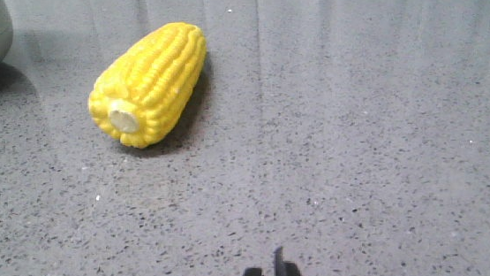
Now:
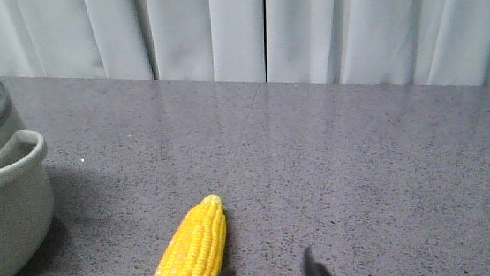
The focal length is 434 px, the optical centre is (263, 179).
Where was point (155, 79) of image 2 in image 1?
out of view
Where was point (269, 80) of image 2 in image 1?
out of view
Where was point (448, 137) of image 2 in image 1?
[452, 3]
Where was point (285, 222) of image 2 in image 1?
[274, 58]
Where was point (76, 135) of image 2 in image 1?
[46, 10]
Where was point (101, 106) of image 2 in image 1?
out of view
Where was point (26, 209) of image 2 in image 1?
out of view
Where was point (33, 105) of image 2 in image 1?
out of view
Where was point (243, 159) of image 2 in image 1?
[228, 21]
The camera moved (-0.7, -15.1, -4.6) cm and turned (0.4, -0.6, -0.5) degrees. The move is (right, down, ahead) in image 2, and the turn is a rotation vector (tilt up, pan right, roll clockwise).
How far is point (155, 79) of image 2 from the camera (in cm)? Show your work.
Same point in image 1: out of view, so can't triangulate
Depth ≈ 77.2 cm
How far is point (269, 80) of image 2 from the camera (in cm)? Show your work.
Same point in image 1: out of view, so can't triangulate
Depth ≈ 74.2 cm
